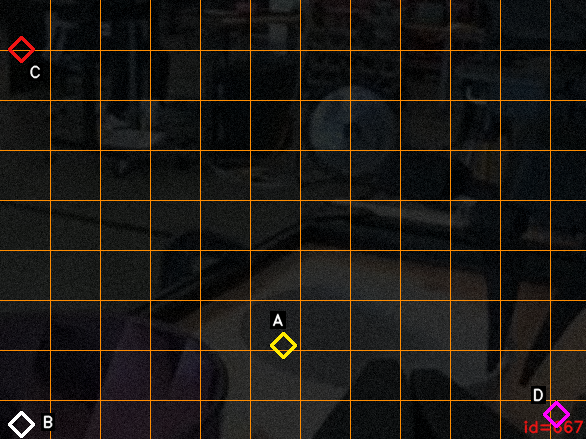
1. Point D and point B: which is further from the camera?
point D
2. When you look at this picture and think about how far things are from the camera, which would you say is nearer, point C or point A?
point A
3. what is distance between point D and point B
about 0.44 m
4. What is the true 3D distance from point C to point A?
about 5.52 m
